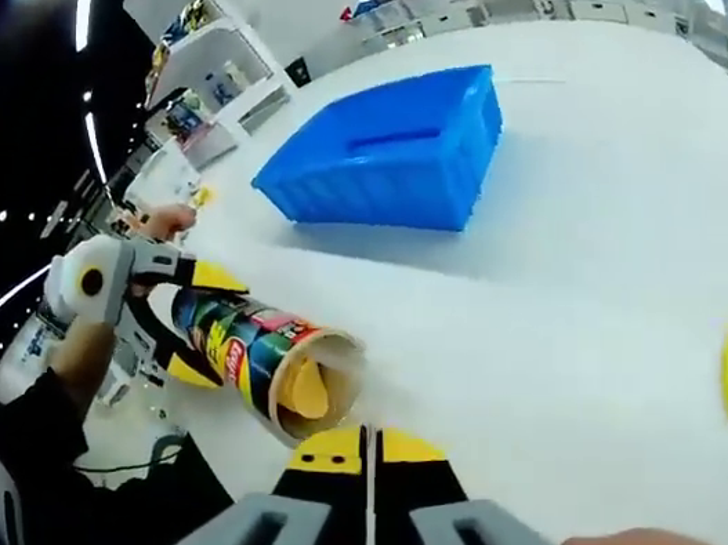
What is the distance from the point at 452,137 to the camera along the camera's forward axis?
6.09 inches

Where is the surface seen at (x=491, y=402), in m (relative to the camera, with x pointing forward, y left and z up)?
(0.129, -0.066, -0.067)

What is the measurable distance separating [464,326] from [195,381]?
0.199 m

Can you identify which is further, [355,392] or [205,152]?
[205,152]

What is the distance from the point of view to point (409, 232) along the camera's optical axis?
0.232 meters

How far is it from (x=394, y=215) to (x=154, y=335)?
22.5 centimetres

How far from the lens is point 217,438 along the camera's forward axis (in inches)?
8.11

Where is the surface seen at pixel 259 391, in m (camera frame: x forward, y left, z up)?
(0.127, 0.051, -0.057)

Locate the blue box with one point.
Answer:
[384, 153]

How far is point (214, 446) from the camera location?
202 mm

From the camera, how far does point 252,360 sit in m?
0.136

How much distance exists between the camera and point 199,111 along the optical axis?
0.901 meters

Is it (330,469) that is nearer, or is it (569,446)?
(330,469)

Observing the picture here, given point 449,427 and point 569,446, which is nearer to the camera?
point 569,446

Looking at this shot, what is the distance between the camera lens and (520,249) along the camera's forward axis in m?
0.172

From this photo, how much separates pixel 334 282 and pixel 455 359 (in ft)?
0.405

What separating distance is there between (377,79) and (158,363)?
0.713m

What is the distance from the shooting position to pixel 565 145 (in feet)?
0.653
